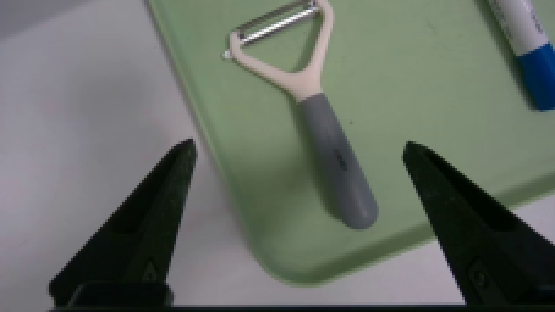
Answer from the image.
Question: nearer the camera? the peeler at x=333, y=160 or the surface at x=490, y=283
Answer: The surface at x=490, y=283, by the look of it.

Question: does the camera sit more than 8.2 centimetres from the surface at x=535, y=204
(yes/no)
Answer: yes

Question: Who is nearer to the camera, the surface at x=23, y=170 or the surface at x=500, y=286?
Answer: the surface at x=500, y=286

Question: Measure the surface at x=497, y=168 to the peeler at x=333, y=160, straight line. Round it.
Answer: The distance is about 11 centimetres.

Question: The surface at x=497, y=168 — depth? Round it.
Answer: Estimated at 18 centimetres.

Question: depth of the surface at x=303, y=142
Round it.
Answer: Depth: 18 centimetres.

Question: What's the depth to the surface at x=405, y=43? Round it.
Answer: I'd estimate 18 centimetres.

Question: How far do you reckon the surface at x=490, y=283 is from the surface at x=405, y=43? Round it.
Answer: roughly 15 centimetres

